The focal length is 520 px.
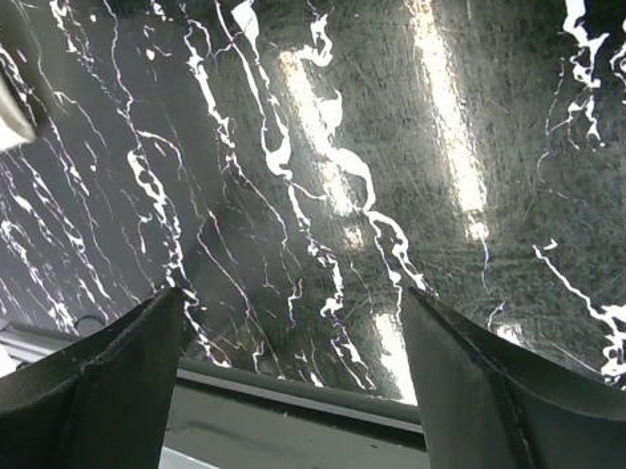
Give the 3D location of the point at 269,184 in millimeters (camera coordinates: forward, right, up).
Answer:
(308, -26, 30)

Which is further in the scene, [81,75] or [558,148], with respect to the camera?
[81,75]

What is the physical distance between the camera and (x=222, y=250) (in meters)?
0.368

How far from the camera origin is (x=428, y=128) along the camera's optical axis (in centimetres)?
23.5

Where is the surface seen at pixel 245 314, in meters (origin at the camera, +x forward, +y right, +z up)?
(0.394, -0.052, -0.060)

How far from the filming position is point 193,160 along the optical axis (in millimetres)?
334

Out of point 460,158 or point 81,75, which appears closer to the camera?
point 460,158

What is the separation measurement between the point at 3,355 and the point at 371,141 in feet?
2.733

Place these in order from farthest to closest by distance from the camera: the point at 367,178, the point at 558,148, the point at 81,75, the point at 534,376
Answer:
the point at 81,75, the point at 367,178, the point at 558,148, the point at 534,376

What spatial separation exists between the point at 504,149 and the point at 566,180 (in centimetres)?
2.8

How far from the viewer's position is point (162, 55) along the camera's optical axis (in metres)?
0.300

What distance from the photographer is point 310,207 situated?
0.300 meters

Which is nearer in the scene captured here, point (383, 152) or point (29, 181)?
point (383, 152)

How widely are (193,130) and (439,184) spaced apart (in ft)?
0.516

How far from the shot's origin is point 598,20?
18.0 centimetres

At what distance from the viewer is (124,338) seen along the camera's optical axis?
0.332 feet

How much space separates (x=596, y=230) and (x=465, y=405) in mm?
156

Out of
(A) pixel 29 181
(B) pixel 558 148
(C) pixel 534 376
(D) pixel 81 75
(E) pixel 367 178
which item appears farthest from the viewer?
(A) pixel 29 181

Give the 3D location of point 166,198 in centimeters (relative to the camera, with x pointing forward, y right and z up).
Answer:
(37.2, -10.6, 2.6)

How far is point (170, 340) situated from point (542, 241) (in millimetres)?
173

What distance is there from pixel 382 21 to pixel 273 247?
16.2 centimetres

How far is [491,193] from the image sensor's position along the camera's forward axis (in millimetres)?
235

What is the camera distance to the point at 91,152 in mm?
395
